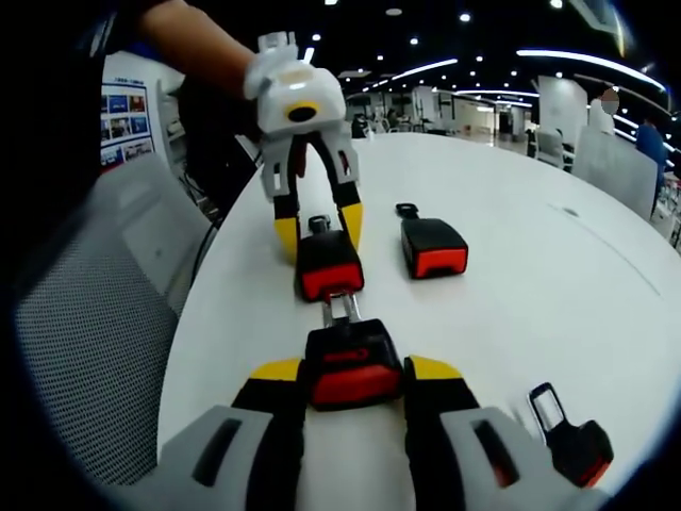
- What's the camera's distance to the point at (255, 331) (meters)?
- 0.156 m
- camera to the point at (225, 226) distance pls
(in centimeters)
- 34.0 cm
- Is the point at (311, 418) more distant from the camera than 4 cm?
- yes
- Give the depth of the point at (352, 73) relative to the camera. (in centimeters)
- 463.5 cm
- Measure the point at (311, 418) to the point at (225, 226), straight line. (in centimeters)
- 33.9 cm
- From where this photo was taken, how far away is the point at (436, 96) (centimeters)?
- 463.2 cm
